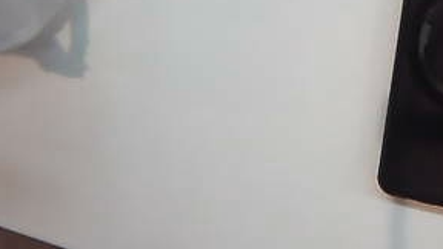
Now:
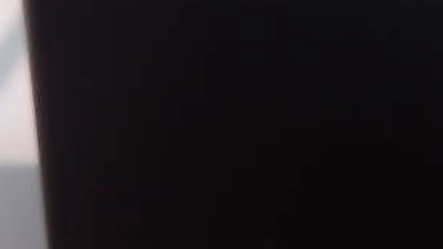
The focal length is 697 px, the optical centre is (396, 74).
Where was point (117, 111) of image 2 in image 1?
out of view
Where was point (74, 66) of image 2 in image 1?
out of view
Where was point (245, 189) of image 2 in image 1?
out of view
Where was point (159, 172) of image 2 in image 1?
out of view
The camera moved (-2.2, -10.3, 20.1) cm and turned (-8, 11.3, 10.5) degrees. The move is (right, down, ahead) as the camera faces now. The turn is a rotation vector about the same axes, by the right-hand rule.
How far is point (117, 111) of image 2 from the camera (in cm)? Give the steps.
Match in image 1: out of view, so can't triangulate
Depth by eye ≈ 7.8 cm
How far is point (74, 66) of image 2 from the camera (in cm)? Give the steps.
Match in image 1: out of view, so can't triangulate
Depth by eye ≈ 7.8 cm
